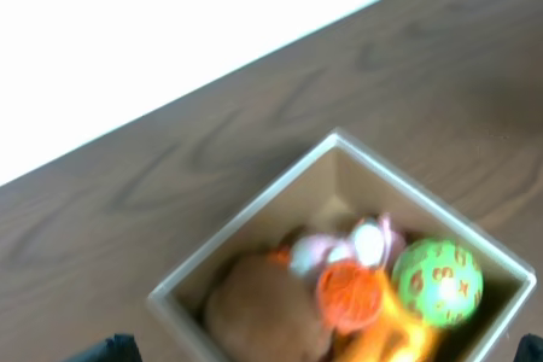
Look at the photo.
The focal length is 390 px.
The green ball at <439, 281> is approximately 63 mm in width.
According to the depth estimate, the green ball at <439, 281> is 270 mm from the camera.
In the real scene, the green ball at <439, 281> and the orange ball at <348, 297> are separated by 67 mm, point to point.
